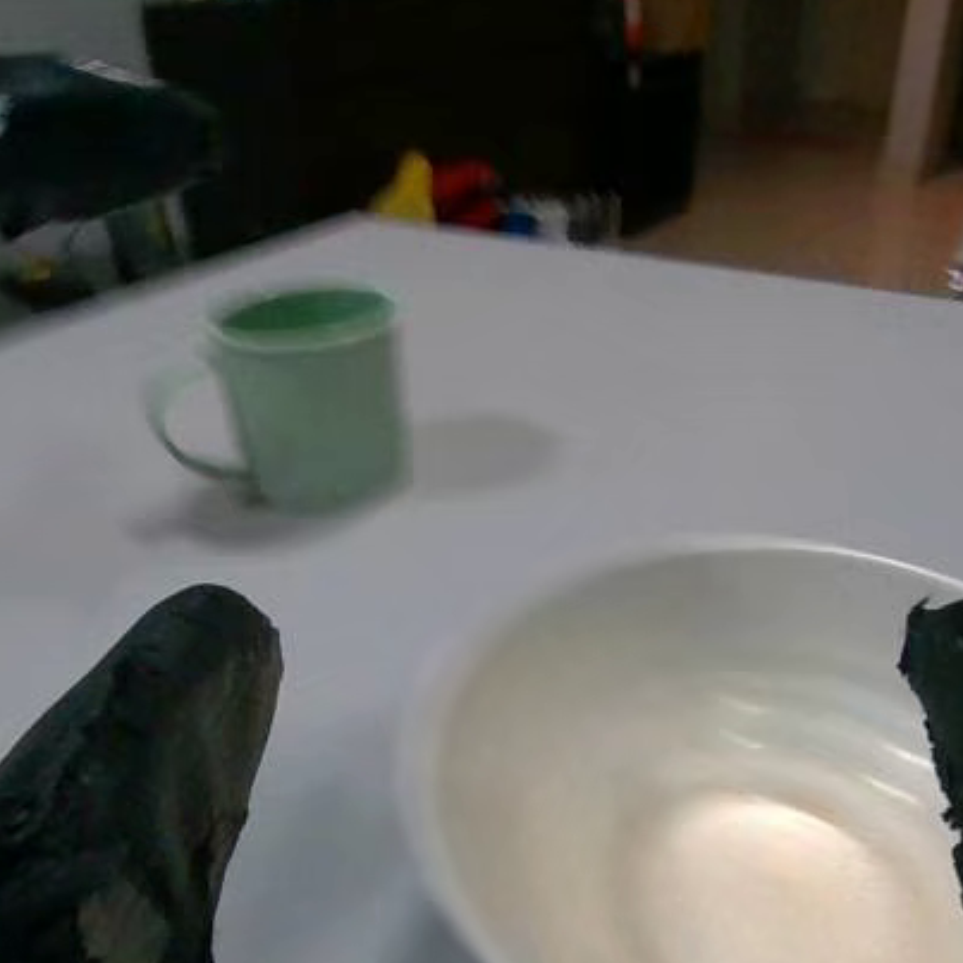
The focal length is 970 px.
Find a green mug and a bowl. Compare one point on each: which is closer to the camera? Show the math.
Green mug: at (302, 359), depth ≈ 37.7 cm
Bowl: at (675, 796), depth ≈ 24.6 cm
Compare the depths: 24.6 < 37.7
Answer: bowl
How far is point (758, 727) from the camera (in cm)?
25.4
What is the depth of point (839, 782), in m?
0.243
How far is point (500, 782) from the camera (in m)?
0.220
